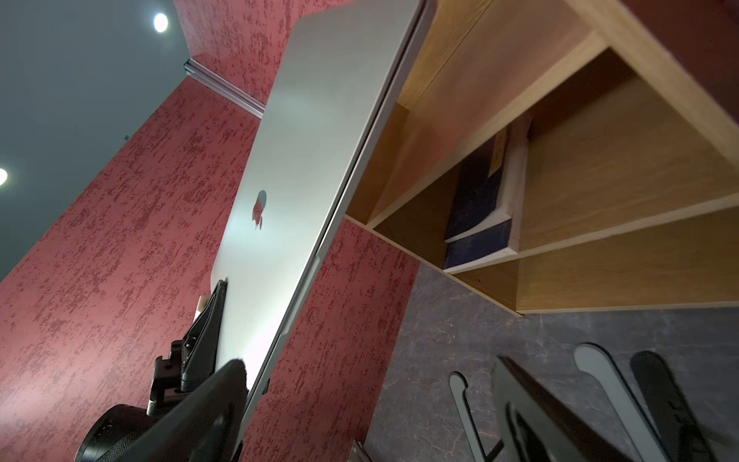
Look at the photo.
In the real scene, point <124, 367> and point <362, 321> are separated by sixty-four centimetres, point to point.
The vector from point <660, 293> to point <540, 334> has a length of sixteen centimetres.
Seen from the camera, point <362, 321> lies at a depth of eighty-five centimetres.
